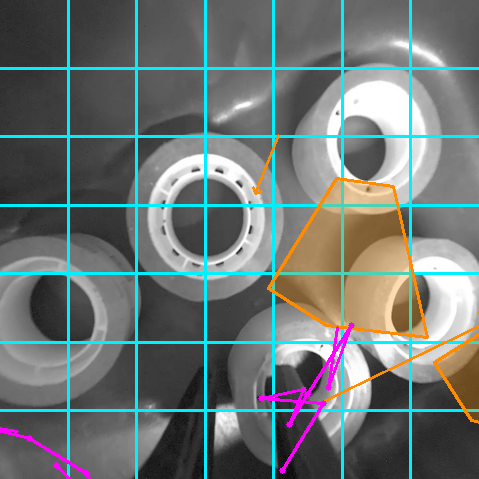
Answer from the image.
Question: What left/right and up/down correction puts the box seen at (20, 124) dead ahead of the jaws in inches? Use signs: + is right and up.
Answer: -2.6, 3.1

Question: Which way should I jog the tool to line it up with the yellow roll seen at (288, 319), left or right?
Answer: right

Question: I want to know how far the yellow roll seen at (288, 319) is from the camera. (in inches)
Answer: 3.7

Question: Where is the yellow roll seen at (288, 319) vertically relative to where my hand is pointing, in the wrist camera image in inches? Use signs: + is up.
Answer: 0.8

